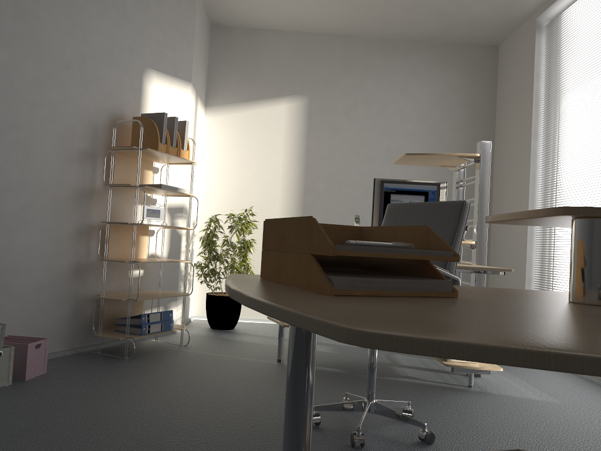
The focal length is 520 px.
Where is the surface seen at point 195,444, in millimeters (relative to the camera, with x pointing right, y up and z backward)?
(-412, -855, -2036)

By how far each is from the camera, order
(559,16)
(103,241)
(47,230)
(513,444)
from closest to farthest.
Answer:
(513,444) < (47,230) < (103,241) < (559,16)

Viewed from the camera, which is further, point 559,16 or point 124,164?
point 559,16

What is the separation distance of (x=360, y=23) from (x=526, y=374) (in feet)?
11.5

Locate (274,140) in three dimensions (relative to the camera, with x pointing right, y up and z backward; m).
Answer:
(-0.27, 0.87, -5.31)

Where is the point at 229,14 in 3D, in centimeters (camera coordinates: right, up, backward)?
(-69, 205, -506)

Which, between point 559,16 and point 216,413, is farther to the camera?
point 559,16

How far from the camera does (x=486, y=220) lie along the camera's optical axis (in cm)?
115

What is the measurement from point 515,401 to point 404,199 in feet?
4.88

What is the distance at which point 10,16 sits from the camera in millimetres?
2963

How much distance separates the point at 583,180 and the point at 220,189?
3.23 meters

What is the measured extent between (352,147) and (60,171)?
2926mm

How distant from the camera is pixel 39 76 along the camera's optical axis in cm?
315

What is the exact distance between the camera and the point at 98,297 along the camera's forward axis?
3.42 meters

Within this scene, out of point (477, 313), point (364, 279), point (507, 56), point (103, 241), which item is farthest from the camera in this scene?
point (507, 56)

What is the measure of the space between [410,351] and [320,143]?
4982 mm

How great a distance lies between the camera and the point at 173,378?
2967 millimetres

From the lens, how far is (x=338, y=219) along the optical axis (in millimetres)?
5302

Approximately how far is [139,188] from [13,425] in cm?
177

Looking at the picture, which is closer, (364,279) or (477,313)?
(477,313)

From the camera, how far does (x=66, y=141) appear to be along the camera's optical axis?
3335 mm

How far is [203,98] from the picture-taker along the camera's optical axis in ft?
16.9

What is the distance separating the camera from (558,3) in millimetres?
4328
